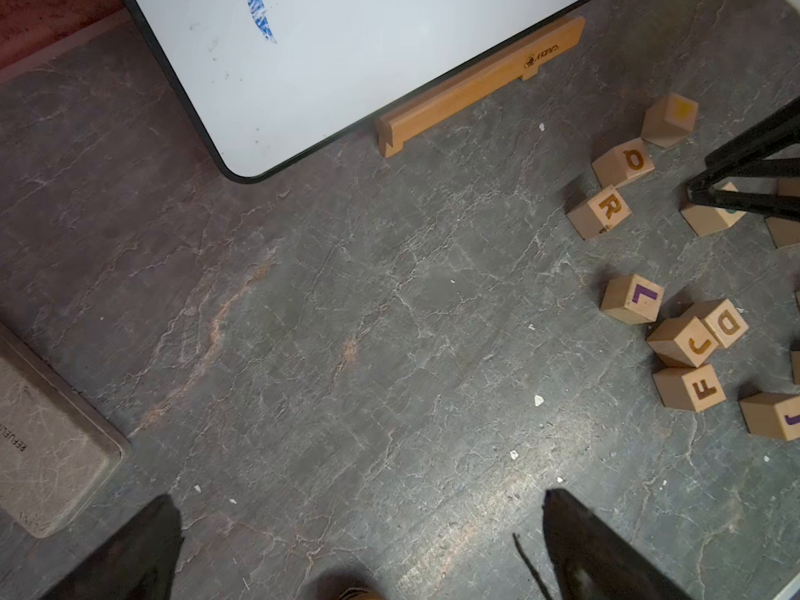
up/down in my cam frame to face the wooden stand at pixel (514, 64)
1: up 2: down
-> 1: up
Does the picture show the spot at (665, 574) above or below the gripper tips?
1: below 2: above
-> 1: below
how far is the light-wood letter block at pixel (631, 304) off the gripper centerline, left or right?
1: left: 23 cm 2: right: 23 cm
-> 2: right: 23 cm
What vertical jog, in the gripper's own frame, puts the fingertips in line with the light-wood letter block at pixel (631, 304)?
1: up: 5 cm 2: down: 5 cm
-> 2: down: 5 cm
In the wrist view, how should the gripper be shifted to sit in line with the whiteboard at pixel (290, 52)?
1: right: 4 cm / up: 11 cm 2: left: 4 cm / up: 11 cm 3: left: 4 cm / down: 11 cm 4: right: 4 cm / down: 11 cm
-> 2: left: 4 cm / up: 11 cm
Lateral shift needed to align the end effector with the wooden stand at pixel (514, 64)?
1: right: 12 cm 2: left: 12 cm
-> 1: right: 12 cm
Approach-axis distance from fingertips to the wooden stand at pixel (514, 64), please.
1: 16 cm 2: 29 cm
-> 2: 29 cm
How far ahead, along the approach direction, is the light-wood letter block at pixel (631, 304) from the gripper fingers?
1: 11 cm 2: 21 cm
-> 2: 21 cm
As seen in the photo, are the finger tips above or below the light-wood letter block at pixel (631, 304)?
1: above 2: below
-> 2: below
